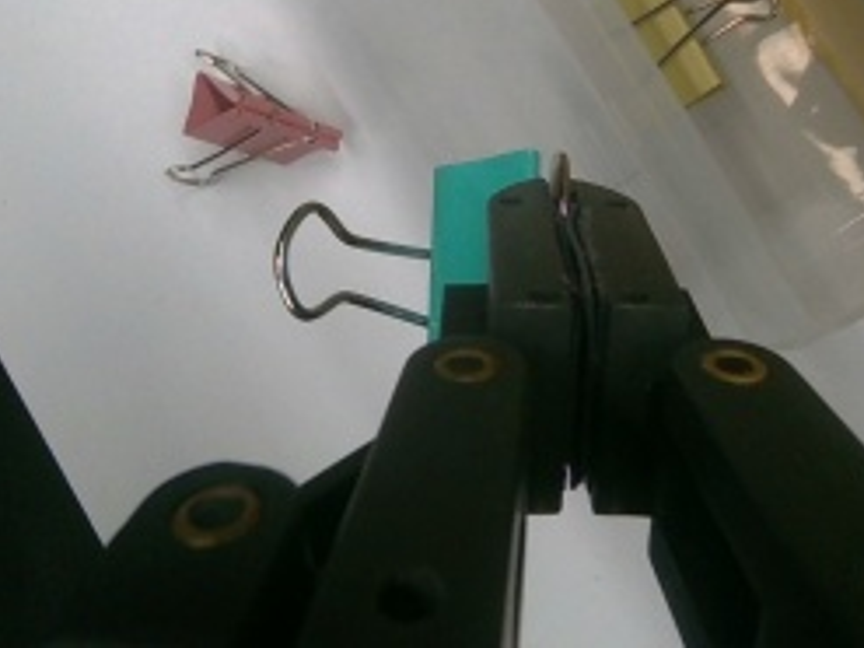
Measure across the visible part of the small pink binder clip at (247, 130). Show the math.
Real span ≈ 4.5 cm
Edge pixels: (189, 116), (329, 150)
Span in pixels = sqrt((329 - 189)^2 + (150 - 116)^2) = 144 px
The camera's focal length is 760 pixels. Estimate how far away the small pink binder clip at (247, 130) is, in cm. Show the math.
Depth = focal length * real span / span in pixels = 760 * 4.5 / 144 = 23.8 cm
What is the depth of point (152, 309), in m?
0.26
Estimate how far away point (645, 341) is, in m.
0.08
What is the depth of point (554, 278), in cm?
8.5
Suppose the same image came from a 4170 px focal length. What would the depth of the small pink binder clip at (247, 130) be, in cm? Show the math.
Depth = focal length * real span / span in pixels = 4170 * 4.5 / 144 = 130.3 cm
